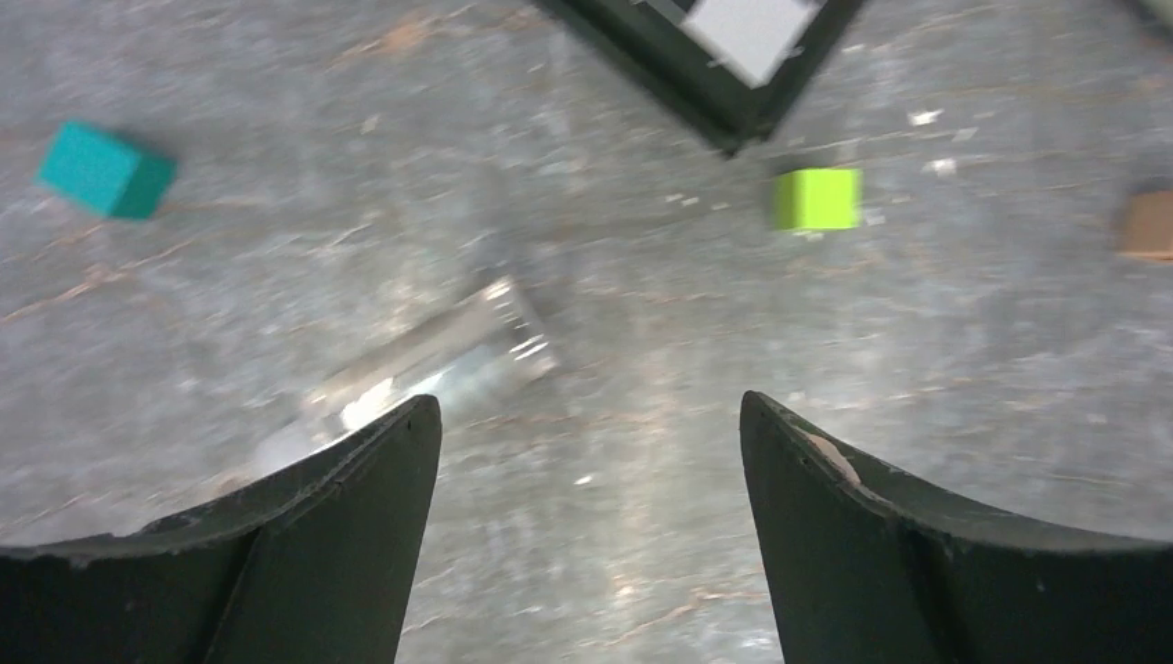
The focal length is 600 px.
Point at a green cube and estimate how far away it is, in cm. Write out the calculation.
Pixel: (115, 179)
Opposite edges: (90, 211), (121, 140)
Size in pixels = √((121 - 90)² + (211 - 140)²) = 77 px
Real size ≈ 2.7 cm
Depth = focal length × real size / size in pixels = 600 × 2.7 / 77 = 21.0 cm
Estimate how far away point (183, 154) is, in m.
0.230
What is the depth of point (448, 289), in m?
0.252
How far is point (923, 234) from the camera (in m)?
0.280
